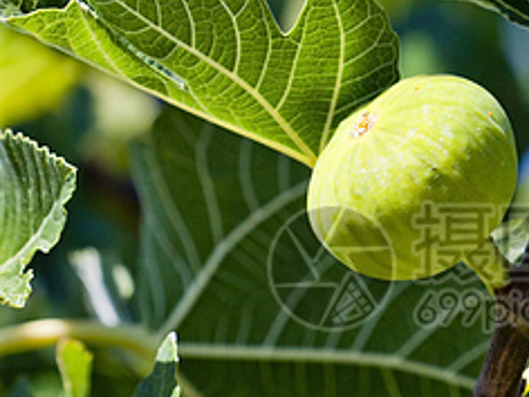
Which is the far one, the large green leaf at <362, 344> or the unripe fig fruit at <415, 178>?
the large green leaf
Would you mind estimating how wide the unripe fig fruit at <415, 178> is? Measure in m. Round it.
approximately 0.04 m
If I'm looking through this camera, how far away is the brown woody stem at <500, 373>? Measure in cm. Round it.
approximately 38 cm
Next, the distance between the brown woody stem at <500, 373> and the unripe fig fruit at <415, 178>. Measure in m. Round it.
approximately 0.05 m
